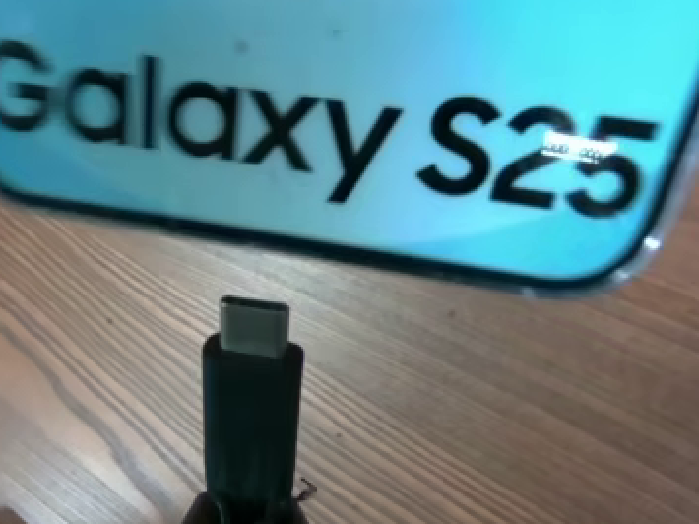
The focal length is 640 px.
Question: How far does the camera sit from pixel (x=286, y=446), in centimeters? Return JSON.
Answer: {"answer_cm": 8.3}

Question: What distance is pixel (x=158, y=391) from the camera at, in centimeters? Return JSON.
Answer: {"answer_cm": 44.1}

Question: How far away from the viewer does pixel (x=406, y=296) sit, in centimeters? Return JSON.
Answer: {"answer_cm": 41.3}

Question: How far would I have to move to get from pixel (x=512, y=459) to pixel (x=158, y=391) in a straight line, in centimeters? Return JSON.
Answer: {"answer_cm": 23.8}

